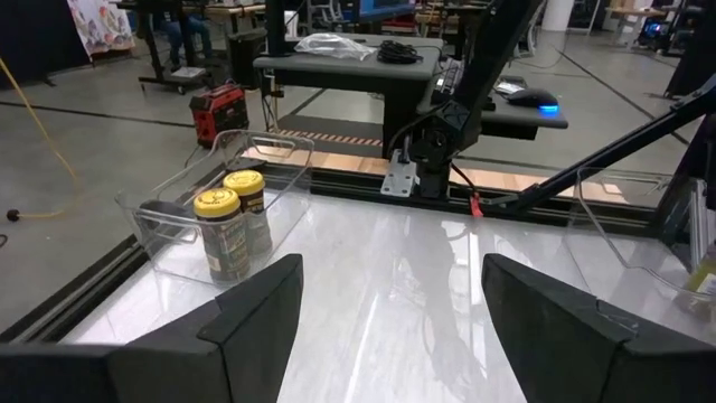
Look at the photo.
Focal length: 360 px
From the viewpoint of this photo, the spot at (289, 68) is 0.9 m away.
The spot at (81, 34) lies at a distance from the spot at (116, 129) of about 2.8 m.
Relative to the camera, the spot at (81, 34) sits at a depth of 4.8 m.
The nearer to the camera, of the spot at (116, 129) and the spot at (120, 170), is the spot at (120, 170).
